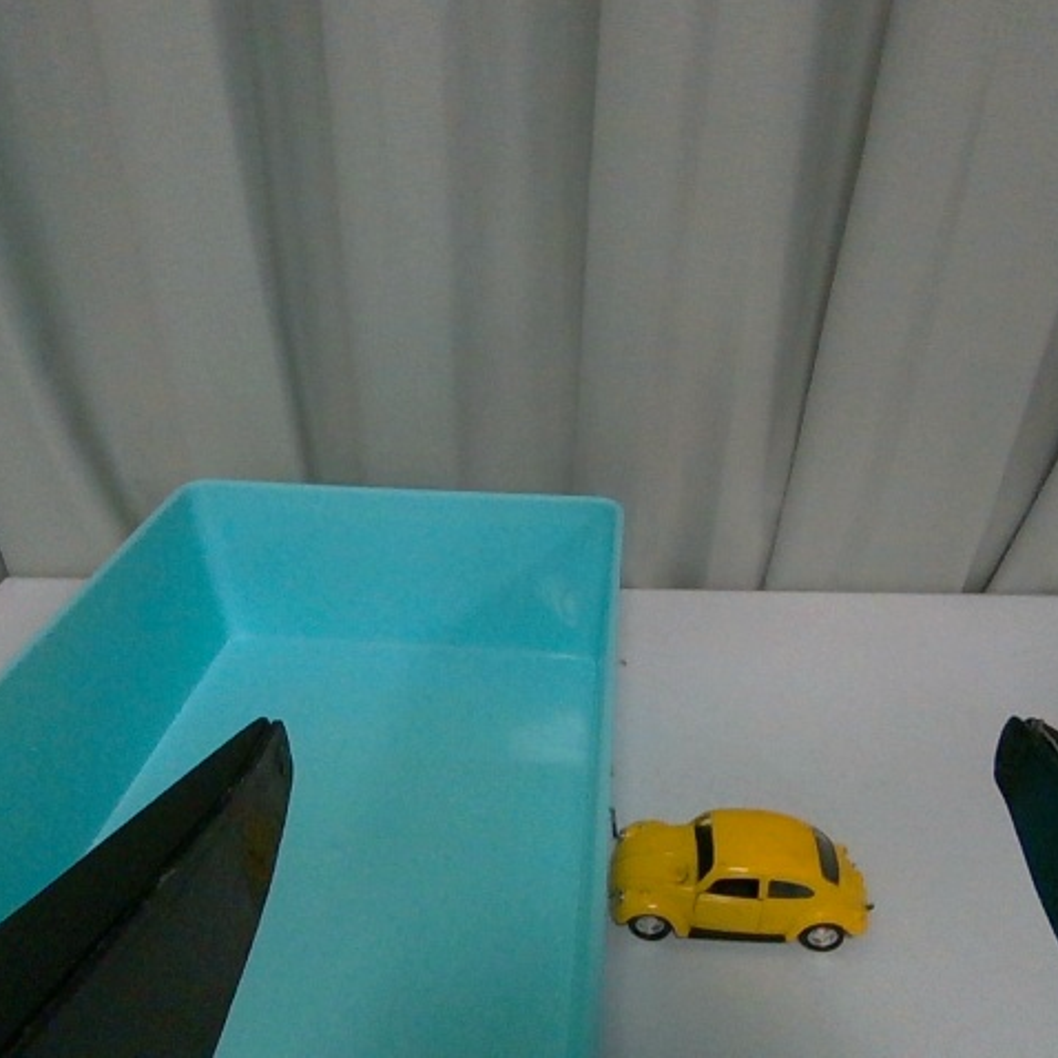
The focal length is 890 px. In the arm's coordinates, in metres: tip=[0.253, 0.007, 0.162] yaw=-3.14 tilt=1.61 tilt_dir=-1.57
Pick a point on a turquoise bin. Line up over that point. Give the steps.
Turquoise bin: at (399, 727)
Where the gripper would land: below the picture
Error right in the picture ≈ -0.084 m
Error up in the picture ≈ 0.284 m
Picture right, in the arm's axes = (cos(yaw), sin(yaw)) = (cos(-3.14), sin(-3.14)) = (-1.000, -0.002)
Picture up, in the arm's axes = (-sin(yaw), cos(yaw)) = (0.002, -1.000)
Move = error right × picture right + error up × picture up = -0.084 × (-1.000, -0.002) + 0.284 × (0.002, -1.000) = (0.085, -0.284) m
Target = tip + move = (0.253, 0.007) + (0.085, -0.284) = (0.338, -0.277) m
Length of the move = √(0.085² + (-0.284)²) = 0.296 m
Already lined up (within 0.02 m)? 0.296 ≥ 0.02, so no
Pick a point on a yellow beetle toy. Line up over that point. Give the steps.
Yellow beetle toy: at (738, 877)
Where the gripper would land: below the picture
Error right in the picture ≈ 0.068 m
Error up in the picture ≈ 0.164 m
Picture right, in the arm's axes = (cos(yaw), sin(yaw)) = (cos(-3.14), sin(-3.14)) = (-1.000, -0.002)
Picture up, in the arm's axes = (-sin(yaw), cos(yaw)) = (0.002, -1.000)
Move = error right × picture right + error up × picture up = 0.068 × (-1.000, -0.002) + 0.164 × (0.002, -1.000) = (-0.068, -0.164) m
Target = tip + move = (0.253, 0.007) + (-0.068, -0.164) = (0.185, -0.157) m
Length of the move = √((-0.068)² + (-0.164)²) = 0.178 m
Already lined up (within 0.02 m)? 0.178 ≥ 0.02, so no
